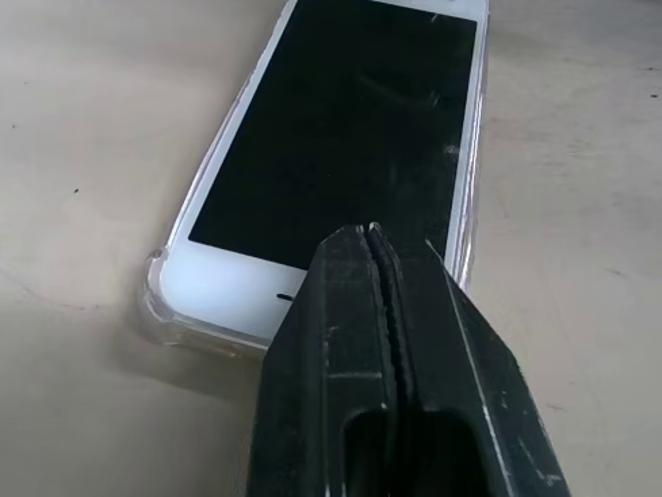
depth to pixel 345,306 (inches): 3
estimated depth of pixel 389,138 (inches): 5
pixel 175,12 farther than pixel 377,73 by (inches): 1
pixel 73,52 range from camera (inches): 6
